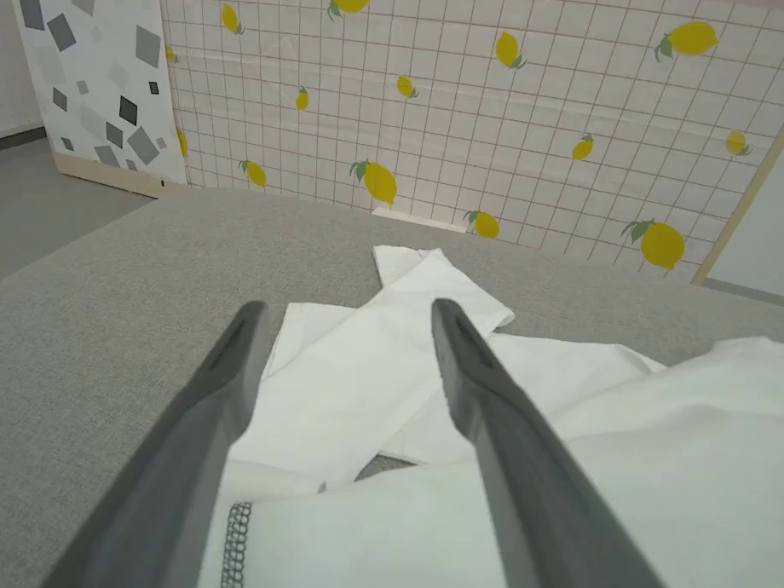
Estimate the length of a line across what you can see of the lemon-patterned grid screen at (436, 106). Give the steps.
Actual size: about 120.7 cm
Edge pixels: (170, 74), (770, 147)
Size in the image = sqrt((770 - 170)^2 + (147 - 74)^2) = 604 px
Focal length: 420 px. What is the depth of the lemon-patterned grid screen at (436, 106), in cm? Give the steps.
Distance = focal length * actual size / size in the image = 420 * 120.7 / 604 = 83.9 cm
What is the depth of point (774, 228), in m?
0.838
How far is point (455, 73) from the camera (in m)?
0.786
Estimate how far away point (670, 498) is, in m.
0.179
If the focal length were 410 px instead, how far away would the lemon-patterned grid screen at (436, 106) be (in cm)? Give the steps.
Distance = focal length * actual size / size in the image = 410 * 120.7 / 604 = 81.9 cm
